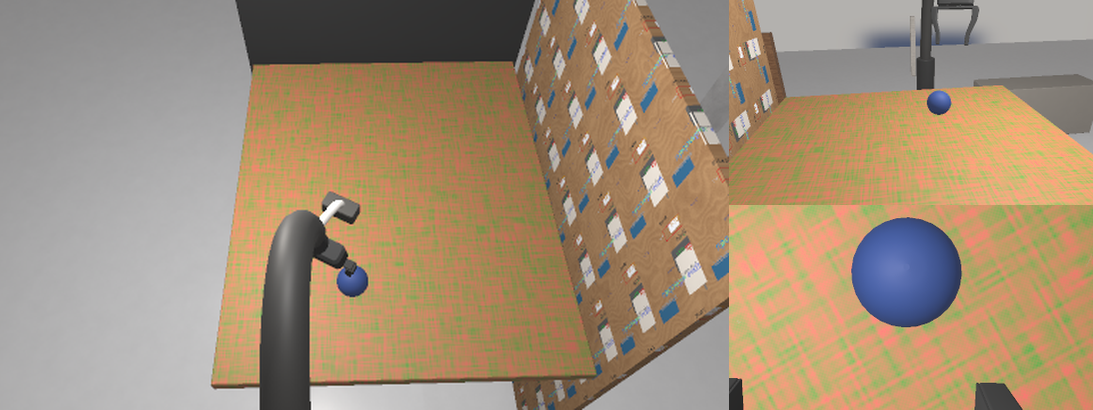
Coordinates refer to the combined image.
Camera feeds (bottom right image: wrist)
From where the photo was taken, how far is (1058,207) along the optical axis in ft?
1.103

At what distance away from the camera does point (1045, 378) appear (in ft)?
1.094

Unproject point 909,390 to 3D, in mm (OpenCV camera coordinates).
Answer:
(-1, 56, 332)

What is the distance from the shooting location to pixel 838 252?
0.334 m

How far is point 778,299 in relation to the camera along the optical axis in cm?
33.2

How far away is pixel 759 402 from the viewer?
1.084 feet

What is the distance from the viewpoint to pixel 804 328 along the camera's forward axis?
332 millimetres

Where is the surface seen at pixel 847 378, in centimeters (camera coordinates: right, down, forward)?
(-4.3, 4.8, 33.2)

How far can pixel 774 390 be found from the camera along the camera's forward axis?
33.1cm

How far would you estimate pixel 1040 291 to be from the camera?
1.098ft

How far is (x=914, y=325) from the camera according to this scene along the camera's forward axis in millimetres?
291

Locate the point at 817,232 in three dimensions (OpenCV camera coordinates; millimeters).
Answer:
(-64, -51, 334)
